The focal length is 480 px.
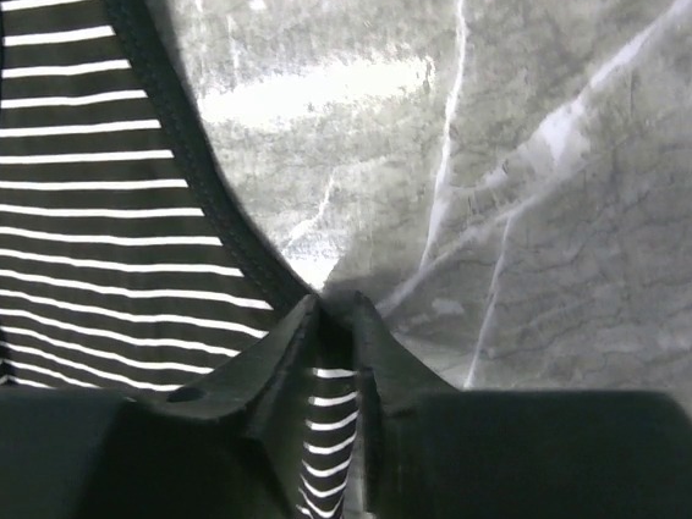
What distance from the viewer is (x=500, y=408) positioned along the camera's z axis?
0.03 m

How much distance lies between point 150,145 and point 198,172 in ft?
0.06

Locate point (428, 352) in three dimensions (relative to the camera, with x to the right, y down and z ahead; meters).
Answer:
(0.026, 0.029, 0.149)

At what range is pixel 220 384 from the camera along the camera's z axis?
3.20 inches

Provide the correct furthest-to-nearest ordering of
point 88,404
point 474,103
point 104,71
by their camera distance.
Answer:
1. point 104,71
2. point 474,103
3. point 88,404

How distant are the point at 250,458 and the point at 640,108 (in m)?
0.11

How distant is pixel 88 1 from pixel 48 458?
0.495 feet

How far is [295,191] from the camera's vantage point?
145 millimetres

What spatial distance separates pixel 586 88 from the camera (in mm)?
109

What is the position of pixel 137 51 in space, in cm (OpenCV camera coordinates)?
(-6.2, -6.2, 14.0)

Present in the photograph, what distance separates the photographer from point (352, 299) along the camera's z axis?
5.97 inches

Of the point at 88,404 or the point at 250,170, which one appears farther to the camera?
the point at 250,170

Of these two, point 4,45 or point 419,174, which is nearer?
point 419,174

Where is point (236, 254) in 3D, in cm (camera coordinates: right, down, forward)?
(-3.5, -0.2, 15.4)

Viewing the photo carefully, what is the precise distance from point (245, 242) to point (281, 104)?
0.04m

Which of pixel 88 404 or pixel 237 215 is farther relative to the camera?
pixel 237 215

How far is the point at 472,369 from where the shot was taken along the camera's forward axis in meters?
0.15

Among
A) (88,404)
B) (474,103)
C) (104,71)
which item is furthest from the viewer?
(104,71)

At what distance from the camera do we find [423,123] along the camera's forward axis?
0.12 meters

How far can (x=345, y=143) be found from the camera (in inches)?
5.27

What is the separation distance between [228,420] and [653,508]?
4.7 cm

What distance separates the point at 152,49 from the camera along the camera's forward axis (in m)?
0.14
